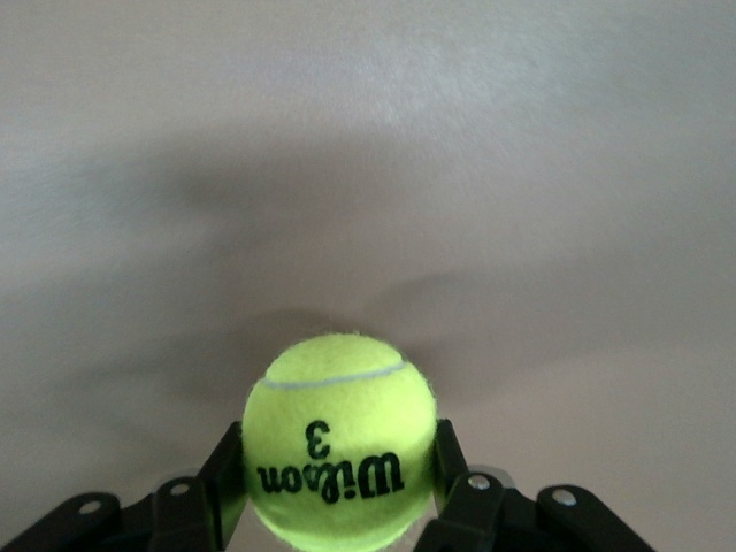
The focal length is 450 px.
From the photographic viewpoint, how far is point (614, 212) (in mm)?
192

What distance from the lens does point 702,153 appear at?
0.186 metres

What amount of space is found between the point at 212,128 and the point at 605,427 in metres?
0.232

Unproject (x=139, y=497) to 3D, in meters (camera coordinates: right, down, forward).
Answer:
(-0.118, 0.112, 0.225)

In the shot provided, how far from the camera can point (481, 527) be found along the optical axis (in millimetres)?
92

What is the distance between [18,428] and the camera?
0.210 metres

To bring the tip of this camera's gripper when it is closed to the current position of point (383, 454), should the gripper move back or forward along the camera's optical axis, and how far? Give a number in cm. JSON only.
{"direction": "back", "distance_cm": 3.9}

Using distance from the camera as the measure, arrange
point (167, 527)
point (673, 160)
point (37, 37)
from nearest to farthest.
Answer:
1. point (167, 527)
2. point (37, 37)
3. point (673, 160)

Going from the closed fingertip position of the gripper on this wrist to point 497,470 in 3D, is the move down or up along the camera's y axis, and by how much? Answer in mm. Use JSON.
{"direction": "down", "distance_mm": 39}

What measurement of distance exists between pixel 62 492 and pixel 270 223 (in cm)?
17.6

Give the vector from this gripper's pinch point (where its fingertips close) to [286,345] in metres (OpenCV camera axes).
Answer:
(-0.028, -0.029, 0.040)

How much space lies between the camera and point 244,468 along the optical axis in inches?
5.44

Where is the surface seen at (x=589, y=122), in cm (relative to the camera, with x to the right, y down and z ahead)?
(8.9, -6.3, 18.0)

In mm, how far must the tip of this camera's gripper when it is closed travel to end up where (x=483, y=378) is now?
82

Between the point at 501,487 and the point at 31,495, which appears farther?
the point at 31,495

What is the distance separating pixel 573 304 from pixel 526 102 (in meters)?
0.092

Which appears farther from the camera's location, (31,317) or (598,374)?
(598,374)

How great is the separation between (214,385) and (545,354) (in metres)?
0.157

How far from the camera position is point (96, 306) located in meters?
0.194

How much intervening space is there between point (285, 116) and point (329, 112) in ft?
0.057

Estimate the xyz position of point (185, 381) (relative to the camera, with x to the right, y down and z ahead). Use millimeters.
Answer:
(-86, 48, 206)

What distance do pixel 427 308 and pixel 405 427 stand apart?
0.079 meters

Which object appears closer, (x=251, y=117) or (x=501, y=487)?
(x=501, y=487)

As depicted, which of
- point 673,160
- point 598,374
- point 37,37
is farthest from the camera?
point 598,374

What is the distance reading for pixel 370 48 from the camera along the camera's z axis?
0.169 metres

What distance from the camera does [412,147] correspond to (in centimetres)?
18.0

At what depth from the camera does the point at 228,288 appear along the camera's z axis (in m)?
0.194
